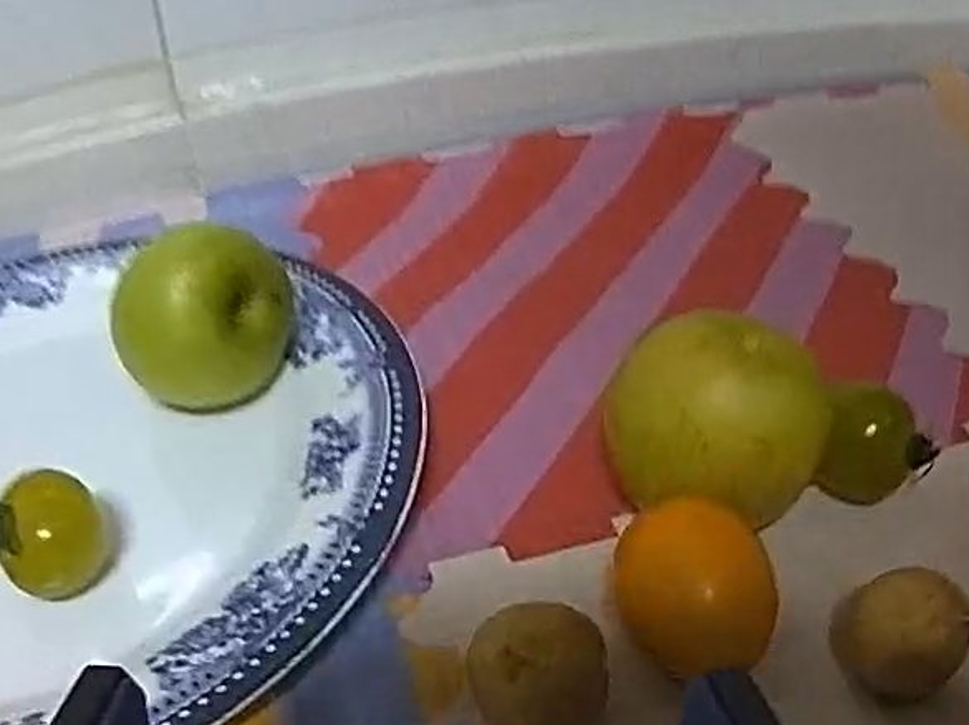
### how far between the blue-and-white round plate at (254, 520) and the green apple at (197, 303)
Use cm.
5.8 cm

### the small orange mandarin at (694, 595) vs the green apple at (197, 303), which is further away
the green apple

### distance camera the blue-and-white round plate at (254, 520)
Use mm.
240 mm

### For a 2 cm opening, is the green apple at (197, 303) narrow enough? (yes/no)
no

